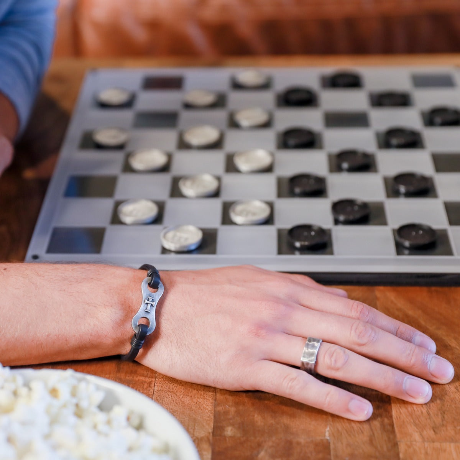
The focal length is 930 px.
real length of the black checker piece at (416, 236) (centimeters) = 3.0
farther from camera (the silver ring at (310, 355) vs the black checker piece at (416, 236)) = black checker piece
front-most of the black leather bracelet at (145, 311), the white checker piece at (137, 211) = black leather bracelet
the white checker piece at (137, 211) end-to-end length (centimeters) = 3.3
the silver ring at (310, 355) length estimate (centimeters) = 2.2
